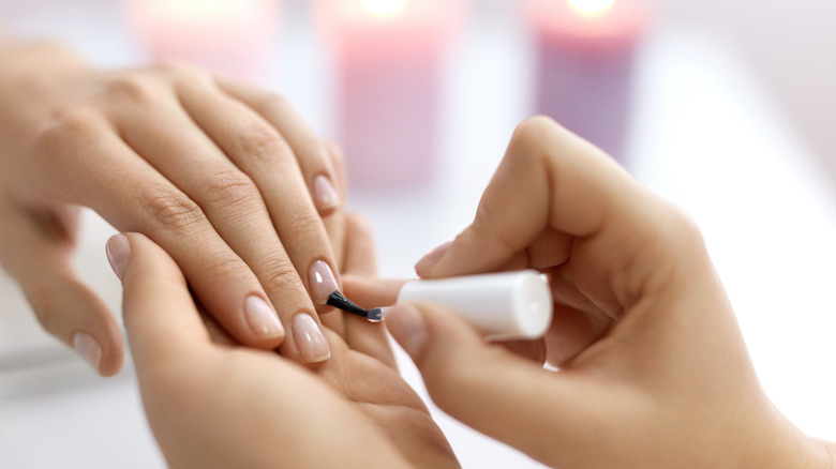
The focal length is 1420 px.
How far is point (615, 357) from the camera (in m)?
0.387
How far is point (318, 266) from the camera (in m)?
0.457
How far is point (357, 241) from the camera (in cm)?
50.6
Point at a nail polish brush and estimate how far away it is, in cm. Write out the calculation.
Position in the image: (480, 302)
Edge pixels: (330, 298), (551, 304)
Size in pixels = sqrt((551 - 330)**2 + (304 - 298)**2) = 221 px
Physical size ~ 5.8 cm
Distance from the camera = focal length * physical size / size in pixels = 1420 * 5.8 / 221 = 37.3 cm
